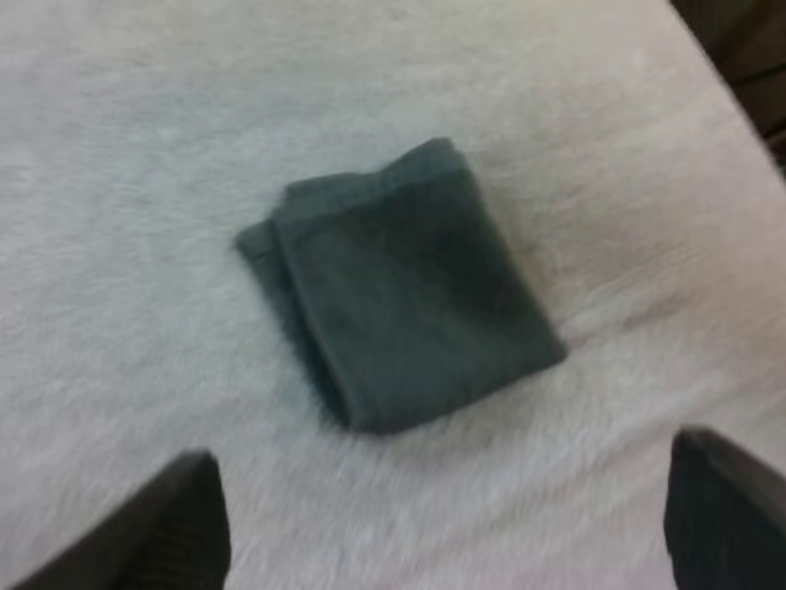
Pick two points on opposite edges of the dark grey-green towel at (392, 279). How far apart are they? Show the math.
Physical span ≈ 15.4 cm
Endpoints: (337, 175), (460, 407)
Span in the image = sqrt((460 - 337)^2 + (407 - 175)^2) = 263 px
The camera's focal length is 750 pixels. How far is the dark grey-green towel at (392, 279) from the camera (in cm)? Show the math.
Depth = focal length * physical span / span in the image = 750 * 15.4 / 263 = 43.9 cm
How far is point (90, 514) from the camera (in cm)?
31.5
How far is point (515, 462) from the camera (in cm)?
41.8
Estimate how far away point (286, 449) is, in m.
0.364
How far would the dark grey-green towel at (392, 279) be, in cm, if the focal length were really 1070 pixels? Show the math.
Depth = focal length * physical span / span in the image = 1070 * 15.4 / 263 = 62.7 cm
